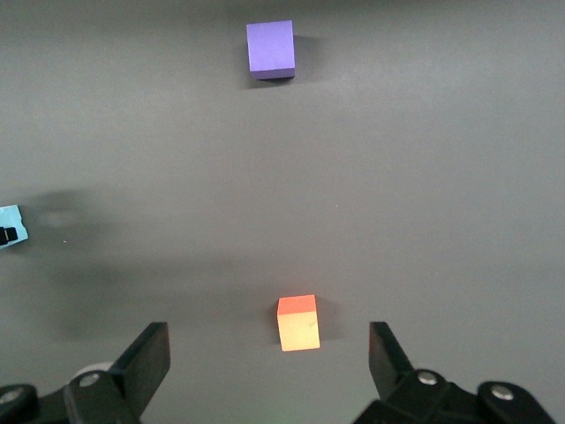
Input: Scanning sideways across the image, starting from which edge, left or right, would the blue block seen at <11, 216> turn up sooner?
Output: left
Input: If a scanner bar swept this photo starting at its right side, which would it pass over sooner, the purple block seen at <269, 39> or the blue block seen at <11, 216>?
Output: the purple block
